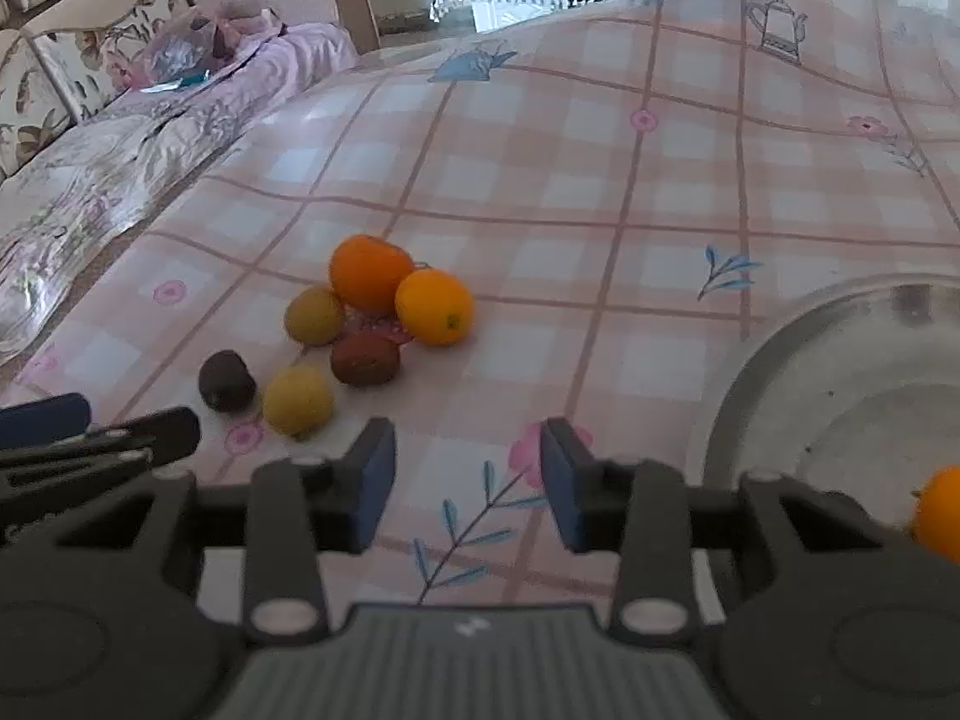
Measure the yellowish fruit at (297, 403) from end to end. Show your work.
True span ≈ 2.7 cm
Edges: (280, 372), (313, 430)
Apparent span = √((313 - 280)² + (430 - 372)²) = 67 px
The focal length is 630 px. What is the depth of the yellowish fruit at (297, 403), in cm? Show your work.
Distance from the camera = focal length × true span / apparent span = 630 × 2.7 / 67 = 25.4 cm
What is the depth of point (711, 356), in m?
0.238
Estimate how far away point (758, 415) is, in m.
0.193
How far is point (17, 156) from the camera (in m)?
1.193
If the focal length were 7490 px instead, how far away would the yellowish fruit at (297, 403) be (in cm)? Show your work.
Distance from the camera = focal length × true span / apparent span = 7490 × 2.7 / 67 = 301.8 cm
